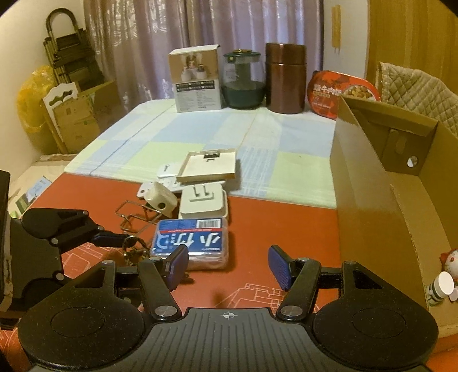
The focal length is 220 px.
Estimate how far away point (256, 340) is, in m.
0.046
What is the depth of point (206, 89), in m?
0.529
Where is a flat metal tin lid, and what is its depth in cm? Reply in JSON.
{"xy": [209, 167], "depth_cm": 33.1}
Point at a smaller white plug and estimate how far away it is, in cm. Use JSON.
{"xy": [159, 199], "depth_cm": 26.3}
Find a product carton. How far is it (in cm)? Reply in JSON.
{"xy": [197, 81], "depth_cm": 51.4}
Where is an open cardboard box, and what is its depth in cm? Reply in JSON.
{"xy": [386, 200], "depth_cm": 11.6}
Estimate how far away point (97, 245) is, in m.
0.195
